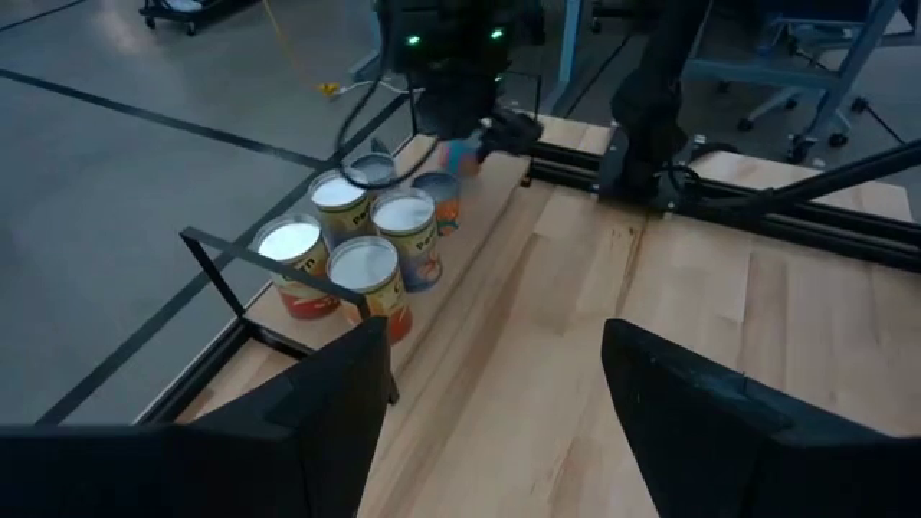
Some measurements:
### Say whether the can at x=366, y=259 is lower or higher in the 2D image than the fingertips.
Higher.

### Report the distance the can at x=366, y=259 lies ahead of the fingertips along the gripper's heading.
32.1cm.

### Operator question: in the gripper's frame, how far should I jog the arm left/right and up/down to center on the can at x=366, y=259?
10.4cm to the left, 9.2cm down.

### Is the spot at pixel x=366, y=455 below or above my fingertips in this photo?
Below.

